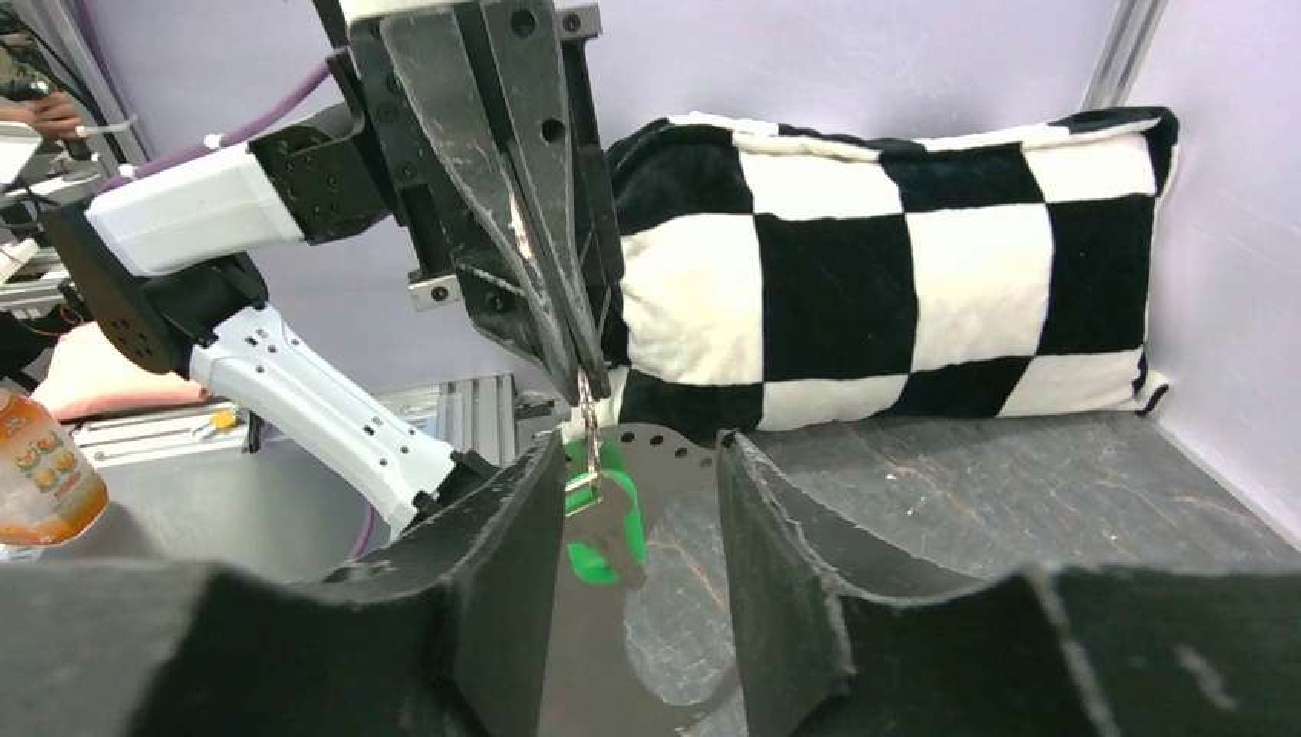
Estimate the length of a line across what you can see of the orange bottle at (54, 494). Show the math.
Real size ≈ 12.4 cm
Opposite edges: (54, 419), (54, 544)
Size in the image = 544 - 419 = 125 px
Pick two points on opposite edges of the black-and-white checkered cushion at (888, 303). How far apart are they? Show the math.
Real size ≈ 27.3 cm
Opposite edges: (887, 139), (890, 413)
Size in the image = √((890 - 887)² + (413 - 139)²) = 274 px
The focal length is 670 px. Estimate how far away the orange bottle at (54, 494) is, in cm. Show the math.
Depth = focal length × real size / size in the image = 670 × 12.4 / 125 = 66.5 cm
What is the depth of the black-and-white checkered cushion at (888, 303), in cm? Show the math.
Depth = focal length × real size / size in the image = 670 × 27.3 / 274 = 66.8 cm
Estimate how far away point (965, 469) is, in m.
0.696
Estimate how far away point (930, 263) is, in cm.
61.8
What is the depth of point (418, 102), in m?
0.188
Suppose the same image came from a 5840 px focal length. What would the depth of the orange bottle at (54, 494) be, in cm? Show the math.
Depth = focal length × real size / size in the image = 5840 × 12.4 / 125 = 579.3 cm
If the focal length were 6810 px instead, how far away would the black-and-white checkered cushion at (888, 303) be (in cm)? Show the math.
Depth = focal length × real size / size in the image = 6810 × 27.3 / 274 = 678.5 cm
